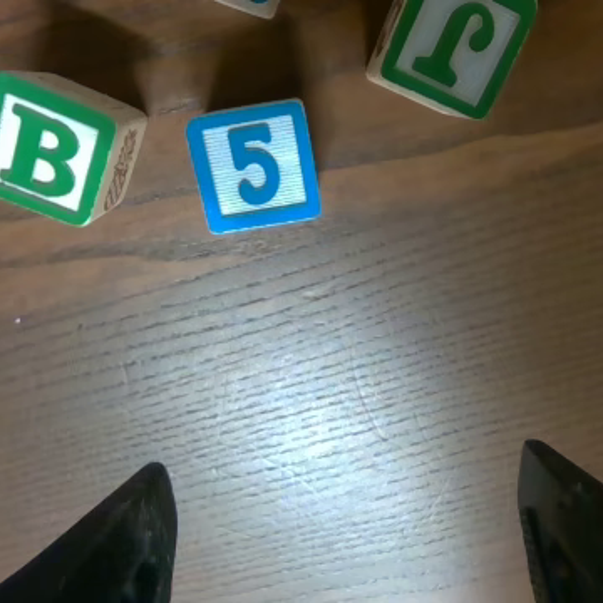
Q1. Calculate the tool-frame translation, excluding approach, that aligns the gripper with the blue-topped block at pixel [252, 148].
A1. 2.0 cm to the left and 4.9 cm up

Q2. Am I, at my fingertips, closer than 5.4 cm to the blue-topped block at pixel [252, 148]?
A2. no

